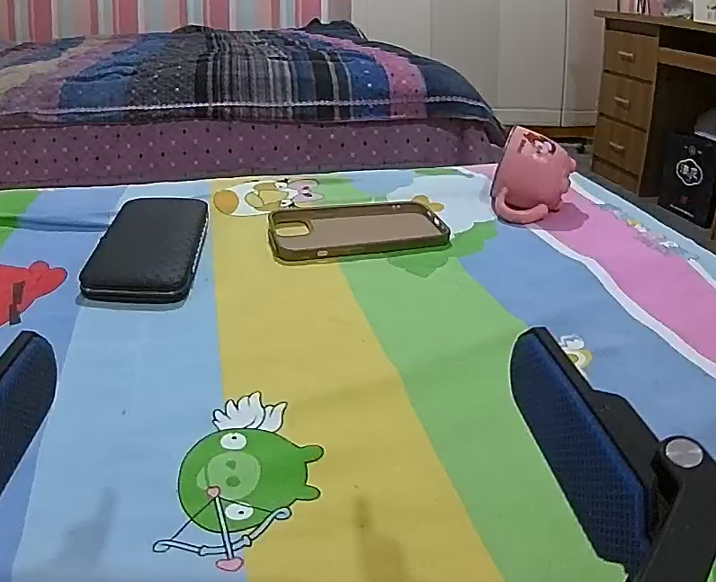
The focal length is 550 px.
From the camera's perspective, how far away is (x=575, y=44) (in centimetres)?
267.3

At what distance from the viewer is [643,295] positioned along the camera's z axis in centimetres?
40.0

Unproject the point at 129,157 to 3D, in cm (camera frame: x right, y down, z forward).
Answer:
(-50.4, -28.6, 113.3)

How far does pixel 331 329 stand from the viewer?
0.356 meters

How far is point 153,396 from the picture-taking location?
0.286 meters

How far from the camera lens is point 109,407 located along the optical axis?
0.898 ft

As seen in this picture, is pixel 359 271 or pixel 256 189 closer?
pixel 359 271

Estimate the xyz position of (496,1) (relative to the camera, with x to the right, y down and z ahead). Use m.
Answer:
(0.748, -1.414, 2.479)

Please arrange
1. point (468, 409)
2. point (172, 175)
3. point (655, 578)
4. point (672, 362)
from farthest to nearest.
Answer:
point (172, 175) > point (672, 362) > point (468, 409) > point (655, 578)

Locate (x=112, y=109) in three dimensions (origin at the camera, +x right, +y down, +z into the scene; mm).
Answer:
(-533, -386, 1082)

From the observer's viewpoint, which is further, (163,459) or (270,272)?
(270,272)

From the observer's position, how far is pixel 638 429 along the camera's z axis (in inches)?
3.20

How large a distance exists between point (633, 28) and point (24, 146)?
2.264m

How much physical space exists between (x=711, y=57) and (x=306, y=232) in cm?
188.6

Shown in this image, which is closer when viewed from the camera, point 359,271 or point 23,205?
point 359,271

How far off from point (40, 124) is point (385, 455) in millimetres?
1154

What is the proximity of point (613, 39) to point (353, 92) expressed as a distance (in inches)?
62.79

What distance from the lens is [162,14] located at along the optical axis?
105.93 inches

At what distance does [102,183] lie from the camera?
1.149 meters

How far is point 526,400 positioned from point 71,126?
1.227 metres

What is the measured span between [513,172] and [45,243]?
439 millimetres

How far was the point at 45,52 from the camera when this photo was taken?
1.830 m

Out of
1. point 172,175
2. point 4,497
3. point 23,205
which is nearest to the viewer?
point 4,497
